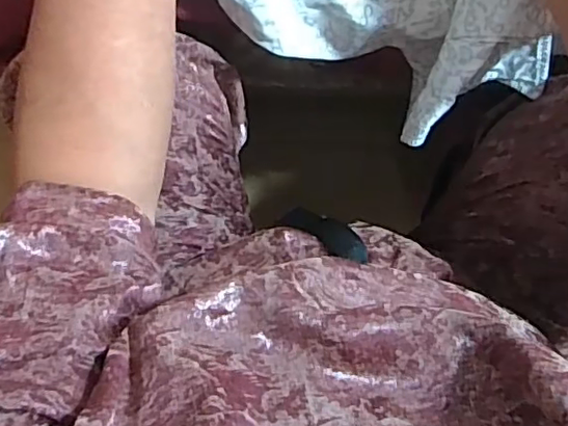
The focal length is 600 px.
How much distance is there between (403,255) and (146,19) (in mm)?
227

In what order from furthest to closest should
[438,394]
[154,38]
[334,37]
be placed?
[334,37]
[154,38]
[438,394]

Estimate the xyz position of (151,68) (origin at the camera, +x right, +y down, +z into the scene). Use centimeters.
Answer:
(-7.3, -7.9, 33.7)

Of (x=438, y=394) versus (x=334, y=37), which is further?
(x=334, y=37)

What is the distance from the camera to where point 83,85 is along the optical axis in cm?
32.1

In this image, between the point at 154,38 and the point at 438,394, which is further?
the point at 154,38

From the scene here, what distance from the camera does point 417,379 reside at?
27.9cm

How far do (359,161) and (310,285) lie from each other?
0.575m

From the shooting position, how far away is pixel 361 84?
0.597 metres

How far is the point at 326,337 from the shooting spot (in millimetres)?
278

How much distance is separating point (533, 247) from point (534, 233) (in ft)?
0.036

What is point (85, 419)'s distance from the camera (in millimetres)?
226

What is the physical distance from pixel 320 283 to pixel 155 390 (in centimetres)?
10.2

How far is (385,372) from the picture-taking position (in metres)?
0.282

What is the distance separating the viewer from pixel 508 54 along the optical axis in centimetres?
45.6

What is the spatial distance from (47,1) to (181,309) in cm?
17.4

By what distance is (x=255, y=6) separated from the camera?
395 mm

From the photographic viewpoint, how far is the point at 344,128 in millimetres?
848

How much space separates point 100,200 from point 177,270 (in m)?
0.120

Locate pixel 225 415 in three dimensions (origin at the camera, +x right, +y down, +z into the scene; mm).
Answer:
(-24, 83, 240)

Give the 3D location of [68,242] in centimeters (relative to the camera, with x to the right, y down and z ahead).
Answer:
(-11.0, 1.6, 30.8)

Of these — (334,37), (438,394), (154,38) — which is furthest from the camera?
(334,37)
